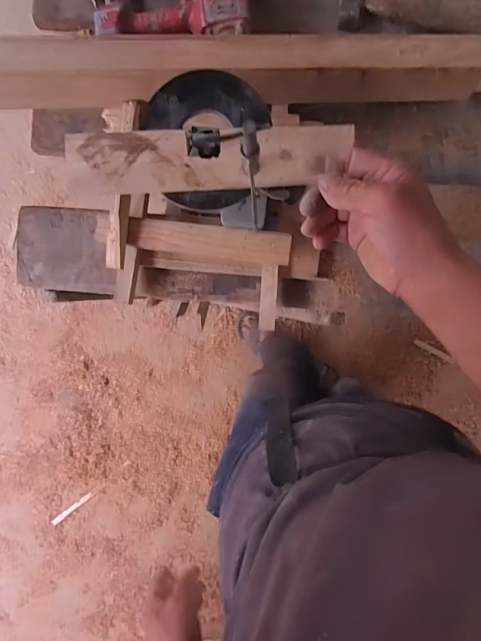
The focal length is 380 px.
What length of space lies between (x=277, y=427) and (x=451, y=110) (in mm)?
585

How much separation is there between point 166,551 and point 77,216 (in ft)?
3.958

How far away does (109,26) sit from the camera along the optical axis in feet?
1.936

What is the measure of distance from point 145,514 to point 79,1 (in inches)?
55.72

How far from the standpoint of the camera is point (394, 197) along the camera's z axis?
27.6 cm

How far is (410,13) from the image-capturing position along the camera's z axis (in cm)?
60.8

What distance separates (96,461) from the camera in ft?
4.388

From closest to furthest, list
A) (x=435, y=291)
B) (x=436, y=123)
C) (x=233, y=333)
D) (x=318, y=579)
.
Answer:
(x=318, y=579) → (x=435, y=291) → (x=436, y=123) → (x=233, y=333)

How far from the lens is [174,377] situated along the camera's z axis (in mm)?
1309

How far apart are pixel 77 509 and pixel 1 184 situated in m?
1.188

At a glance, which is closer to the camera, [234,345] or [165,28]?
[165,28]

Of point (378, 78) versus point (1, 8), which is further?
point (1, 8)

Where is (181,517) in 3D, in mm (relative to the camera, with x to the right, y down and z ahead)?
(-208, 691, 1334)

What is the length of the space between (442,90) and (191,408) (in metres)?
1.088

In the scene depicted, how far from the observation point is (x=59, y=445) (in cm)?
135.3

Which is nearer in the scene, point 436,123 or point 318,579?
point 318,579

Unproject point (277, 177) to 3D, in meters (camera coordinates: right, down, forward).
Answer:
(0.041, -0.160, 0.424)

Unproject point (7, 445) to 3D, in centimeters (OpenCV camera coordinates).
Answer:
(-84.0, 45.2, 136.9)

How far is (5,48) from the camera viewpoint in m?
0.512

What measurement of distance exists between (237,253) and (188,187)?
0.169 meters

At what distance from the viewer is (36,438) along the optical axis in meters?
1.370

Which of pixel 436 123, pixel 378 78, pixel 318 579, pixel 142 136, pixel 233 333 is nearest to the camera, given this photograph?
pixel 318 579

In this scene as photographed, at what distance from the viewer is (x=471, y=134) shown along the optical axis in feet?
2.053
